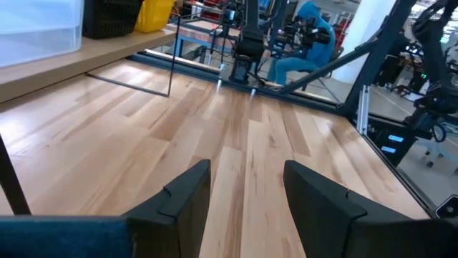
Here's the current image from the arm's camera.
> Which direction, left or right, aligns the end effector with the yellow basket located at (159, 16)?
From what I can see, left.
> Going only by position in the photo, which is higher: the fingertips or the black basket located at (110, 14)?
In the photo, the black basket located at (110, 14) appears higher than the fingertips.
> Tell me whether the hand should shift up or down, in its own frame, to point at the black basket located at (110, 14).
You'd move up.
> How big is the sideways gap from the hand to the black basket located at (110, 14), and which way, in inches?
Best guess: 6 in left.
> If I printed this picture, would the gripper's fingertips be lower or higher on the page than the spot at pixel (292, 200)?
In the picture, the gripper's fingertips appear higher than the spot at pixel (292, 200).
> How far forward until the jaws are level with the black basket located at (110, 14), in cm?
Around 22 cm to go.
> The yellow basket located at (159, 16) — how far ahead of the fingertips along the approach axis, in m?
0.36 m more.
